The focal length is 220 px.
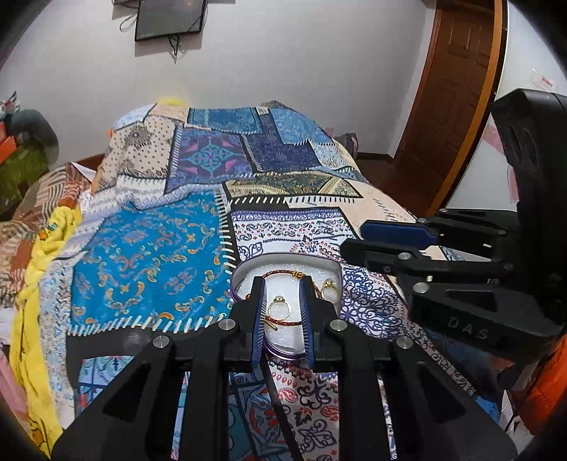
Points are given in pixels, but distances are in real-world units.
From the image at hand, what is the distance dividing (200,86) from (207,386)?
1.465 m

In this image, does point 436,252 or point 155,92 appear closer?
point 436,252

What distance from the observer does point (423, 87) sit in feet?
4.561

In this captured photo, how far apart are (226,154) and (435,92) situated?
1949 millimetres

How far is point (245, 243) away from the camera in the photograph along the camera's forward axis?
0.818ft

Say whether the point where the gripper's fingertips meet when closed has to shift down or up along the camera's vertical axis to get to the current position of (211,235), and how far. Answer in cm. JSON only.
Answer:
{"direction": "up", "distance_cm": 2.6}

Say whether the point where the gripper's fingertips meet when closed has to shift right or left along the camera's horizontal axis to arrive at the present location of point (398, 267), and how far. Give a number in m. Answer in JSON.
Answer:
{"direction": "right", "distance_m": 0.061}

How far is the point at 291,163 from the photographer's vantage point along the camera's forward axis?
1.872 ft

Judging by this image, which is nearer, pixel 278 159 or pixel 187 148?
pixel 187 148

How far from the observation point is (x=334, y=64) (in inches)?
48.21

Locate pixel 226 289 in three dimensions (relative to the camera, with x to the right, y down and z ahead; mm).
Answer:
(-57, 60, 204)

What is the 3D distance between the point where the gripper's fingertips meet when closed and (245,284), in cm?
6.5

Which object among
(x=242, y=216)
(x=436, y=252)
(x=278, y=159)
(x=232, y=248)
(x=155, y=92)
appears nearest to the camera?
(x=232, y=248)

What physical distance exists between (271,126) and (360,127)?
4.551 feet

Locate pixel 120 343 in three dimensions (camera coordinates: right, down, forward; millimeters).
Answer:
(-142, 99, 129)

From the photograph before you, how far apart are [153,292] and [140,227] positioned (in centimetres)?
11.6

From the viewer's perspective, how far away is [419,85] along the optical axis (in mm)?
1423

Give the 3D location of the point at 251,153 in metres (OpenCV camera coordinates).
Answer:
(-0.089, -0.204, 0.561)

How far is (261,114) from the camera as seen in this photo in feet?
2.332

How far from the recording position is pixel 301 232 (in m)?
0.285

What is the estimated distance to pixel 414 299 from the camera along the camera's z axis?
76mm

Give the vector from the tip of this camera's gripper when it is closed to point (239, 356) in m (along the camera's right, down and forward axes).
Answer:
(-0.015, 0.010, -0.065)

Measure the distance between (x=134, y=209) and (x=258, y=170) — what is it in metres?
0.283

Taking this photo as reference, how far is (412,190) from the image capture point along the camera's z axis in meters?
1.772

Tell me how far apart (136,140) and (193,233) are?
1.231 ft

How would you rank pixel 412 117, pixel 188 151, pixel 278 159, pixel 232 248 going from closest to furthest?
pixel 232 248, pixel 188 151, pixel 278 159, pixel 412 117

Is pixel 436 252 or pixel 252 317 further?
pixel 436 252
